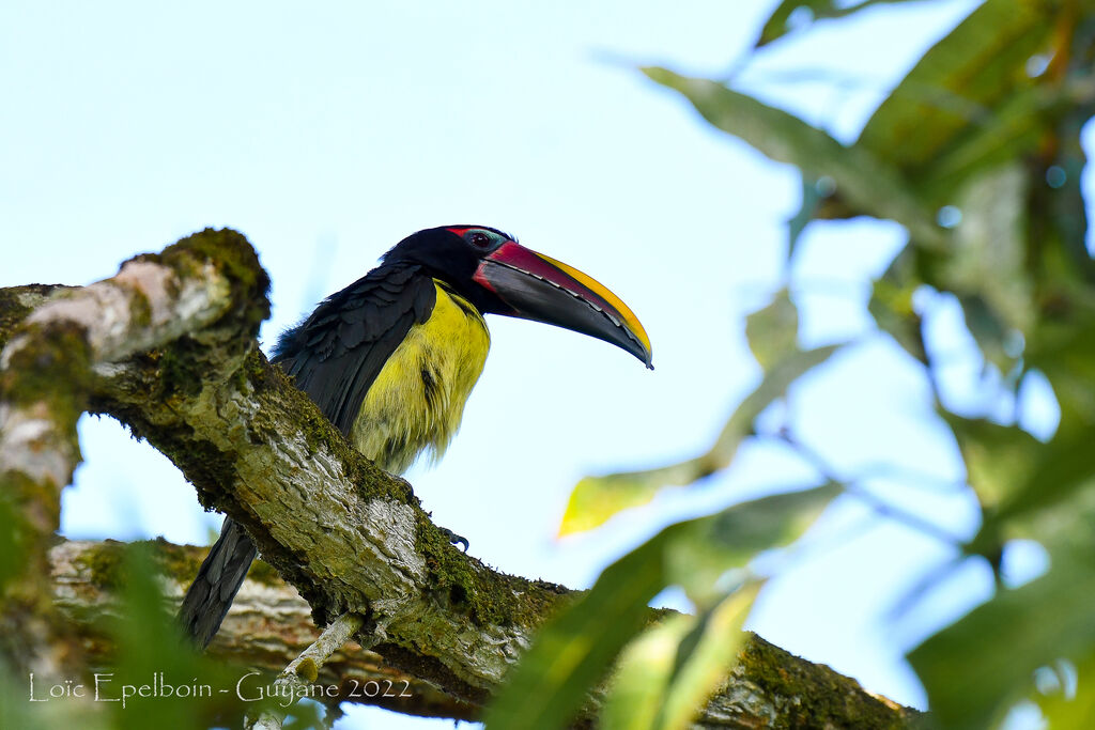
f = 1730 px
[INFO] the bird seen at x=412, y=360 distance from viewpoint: 100.0 cm
